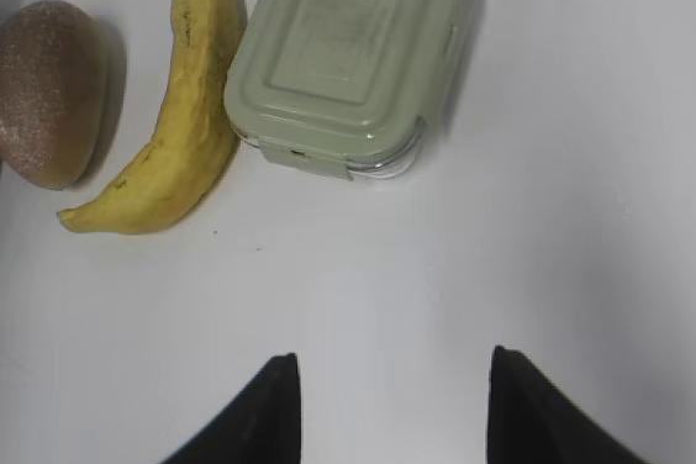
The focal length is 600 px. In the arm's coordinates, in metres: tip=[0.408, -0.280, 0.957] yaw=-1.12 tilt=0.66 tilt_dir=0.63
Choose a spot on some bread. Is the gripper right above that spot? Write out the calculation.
Bread: at (48, 93)
Spot straight below the gripper: (435, 402)
Offset right in the picture ≈ -0.201 m
Offset up in the picture ≈ 0.164 m
Picture right, in the arm's axes = (cos(yaw), sin(yaw)) = (cos(-1.12), sin(-1.12)) = (0.436, -0.900)
Picture up, in the arm's axes = (-sin(yaw), cos(yaw)) = (0.900, 0.436)
Move = offset right * picture right + offset up * picture up = -0.201 * (0.436, -0.900) + 0.164 * (0.900, 0.436) = (0.060, 0.252) m
Target = tip + move = (0.408, -0.280) + (0.060, 0.252) = (0.468, -0.028) m
Length of the move = sqrt(0.060^2 + 0.252^2) = 0.259 m
Lined up (within 0.02 m)? 0.259 >= 0.02, so no
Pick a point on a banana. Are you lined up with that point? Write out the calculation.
Banana: at (173, 143)
Spot straight below the gripper: (435, 402)
Offset right in the picture ≈ -0.134 m
Offset up in the picture ≈ 0.136 m
Picture right, in the arm's axes = (cos(yaw), sin(yaw)) = (cos(-1.12), sin(-1.12)) = (0.436, -0.900)
Picture up, in the arm's axes = (-sin(yaw), cos(yaw)) = (0.900, 0.436)
Move = offset right * picture right + offset up * picture up = -0.134 * (0.436, -0.900) + 0.136 * (0.900, 0.436) = (0.064, 0.180) m
Target = tip + move = (0.408, -0.280) + (0.064, 0.180) = (0.472, -0.100) m
Length of the move = sqrt(0.064^2 + 0.180^2) = 0.191 m
Lined up (within 0.02 m)? 0.191 >= 0.02, so no
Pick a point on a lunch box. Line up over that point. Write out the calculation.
Lunch box: at (339, 75)
Spot straight below the gripper: (435, 402)
Offset right in the picture ≈ -0.039 m
Offset up in the picture ≈ 0.153 m
Picture right, in the arm's axes = (cos(yaw), sin(yaw)) = (cos(-1.12), sin(-1.12)) = (0.436, -0.900)
Picture up, in the arm's axes = (-sin(yaw), cos(yaw)) = (0.900, 0.436)
Move = offset right * picture right + offset up * picture up = -0.039 * (0.436, -0.900) + 0.153 * (0.900, 0.436) = (0.121, 0.102) m
Target = tip + move = (0.408, -0.280) + (0.121, 0.102) = (0.529, -0.178) m
Length of the move = sqrt(0.121^2 + 0.102^2) = 0.158 m
Lined up before the move (within 0.02 m)? 0.158 >= 0.02, so no
